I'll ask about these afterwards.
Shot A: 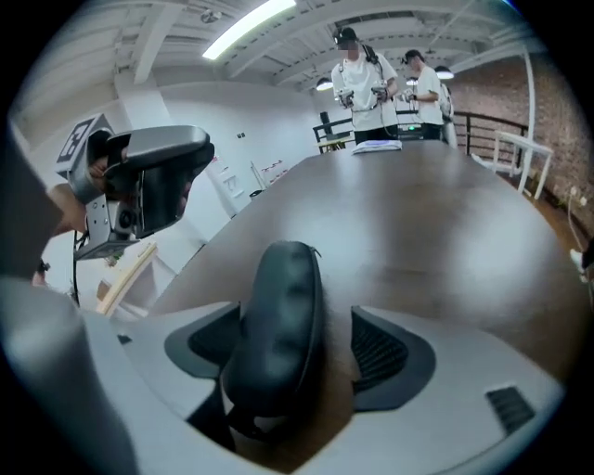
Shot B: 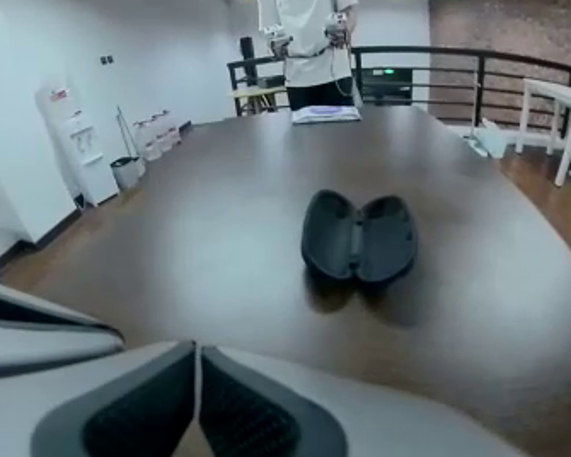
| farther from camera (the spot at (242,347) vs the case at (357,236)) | the case at (357,236) |
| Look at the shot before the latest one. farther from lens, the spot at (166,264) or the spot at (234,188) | the spot at (234,188) |
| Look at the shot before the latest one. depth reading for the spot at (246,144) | 8.4 feet |
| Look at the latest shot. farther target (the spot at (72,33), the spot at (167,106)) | the spot at (167,106) |
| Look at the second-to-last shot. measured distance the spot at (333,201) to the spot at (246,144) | 10.2 feet |
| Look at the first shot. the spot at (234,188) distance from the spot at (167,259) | 4.9 feet |
